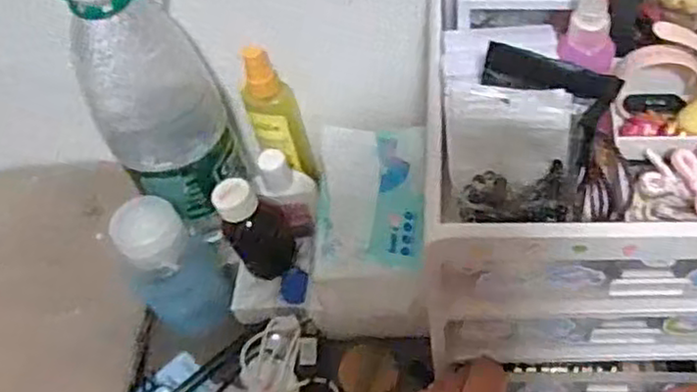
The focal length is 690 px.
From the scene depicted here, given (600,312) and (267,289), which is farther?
(267,289)

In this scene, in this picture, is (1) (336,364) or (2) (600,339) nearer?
(2) (600,339)

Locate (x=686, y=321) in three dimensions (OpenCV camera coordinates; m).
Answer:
(0.237, 0.090, 0.458)

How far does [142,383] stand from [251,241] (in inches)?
5.67

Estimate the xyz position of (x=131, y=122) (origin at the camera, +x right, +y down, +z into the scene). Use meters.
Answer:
(-0.151, -0.054, 0.526)

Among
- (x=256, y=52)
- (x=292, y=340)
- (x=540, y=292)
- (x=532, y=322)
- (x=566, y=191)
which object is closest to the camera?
(x=566, y=191)

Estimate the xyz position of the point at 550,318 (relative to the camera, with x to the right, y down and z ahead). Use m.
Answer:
(0.141, 0.086, 0.472)

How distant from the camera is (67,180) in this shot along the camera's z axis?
2.209ft

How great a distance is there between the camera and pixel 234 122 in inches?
24.78

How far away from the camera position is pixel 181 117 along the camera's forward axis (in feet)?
1.773

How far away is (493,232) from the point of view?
1.229 ft

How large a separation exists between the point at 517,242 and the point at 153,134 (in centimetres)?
29.1

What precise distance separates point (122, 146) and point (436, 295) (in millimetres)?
266

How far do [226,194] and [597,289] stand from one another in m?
0.298

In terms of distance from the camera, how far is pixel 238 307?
2.092 feet

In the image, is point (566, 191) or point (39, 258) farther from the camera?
point (39, 258)

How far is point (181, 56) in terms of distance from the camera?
531 mm

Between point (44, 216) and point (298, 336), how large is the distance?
24.3 cm

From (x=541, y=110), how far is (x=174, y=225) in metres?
0.324

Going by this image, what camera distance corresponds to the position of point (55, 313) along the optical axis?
23.90 inches

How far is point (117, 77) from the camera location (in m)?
0.498

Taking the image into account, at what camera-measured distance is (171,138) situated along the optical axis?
54.5cm

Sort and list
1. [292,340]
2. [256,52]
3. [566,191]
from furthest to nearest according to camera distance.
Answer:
[292,340], [256,52], [566,191]
